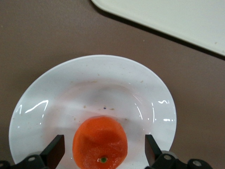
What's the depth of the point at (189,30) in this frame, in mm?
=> The point at (189,30) sits about 198 millimeters away.
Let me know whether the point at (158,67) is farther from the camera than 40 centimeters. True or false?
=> False
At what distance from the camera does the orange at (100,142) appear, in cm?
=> The camera is 15.5 centimeters from the orange at (100,142).
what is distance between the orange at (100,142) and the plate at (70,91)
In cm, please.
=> It's about 7.4 centimeters.
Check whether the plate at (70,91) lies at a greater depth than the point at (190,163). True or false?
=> True
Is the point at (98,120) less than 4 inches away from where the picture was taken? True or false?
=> False
